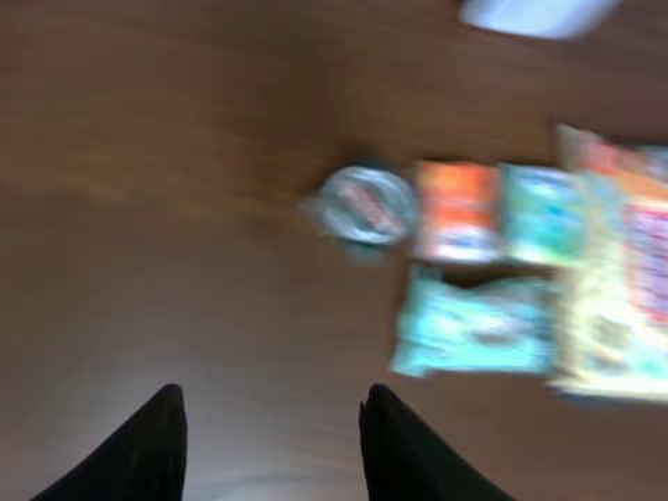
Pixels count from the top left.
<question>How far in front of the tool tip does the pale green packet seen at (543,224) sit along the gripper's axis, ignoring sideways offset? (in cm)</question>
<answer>25 centimetres.</answer>
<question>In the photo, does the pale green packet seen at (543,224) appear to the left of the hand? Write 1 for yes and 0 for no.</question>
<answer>0</answer>
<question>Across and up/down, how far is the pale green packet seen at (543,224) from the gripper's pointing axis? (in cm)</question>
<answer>21 centimetres to the right, then 6 centimetres down.</answer>
